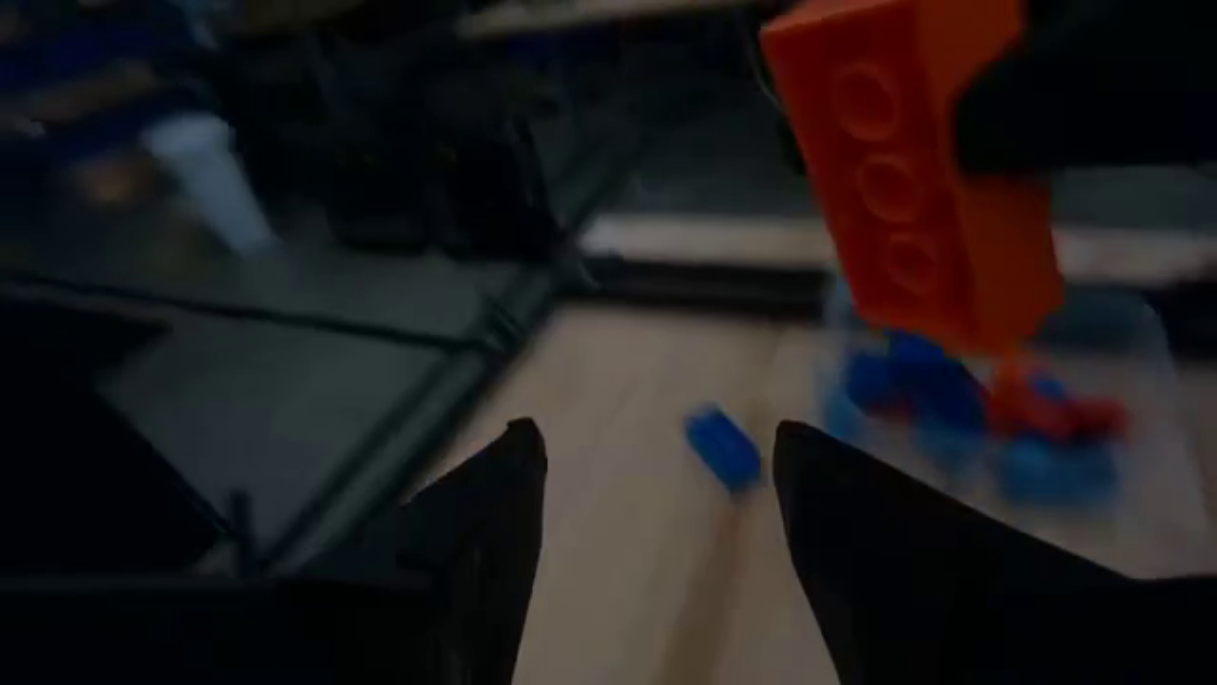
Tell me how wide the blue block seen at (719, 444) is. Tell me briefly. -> 1.4 in or so.
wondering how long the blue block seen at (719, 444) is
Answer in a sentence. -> I'd guess 2.7 in.
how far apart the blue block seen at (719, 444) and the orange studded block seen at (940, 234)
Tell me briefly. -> Best guess: 14.7 in.
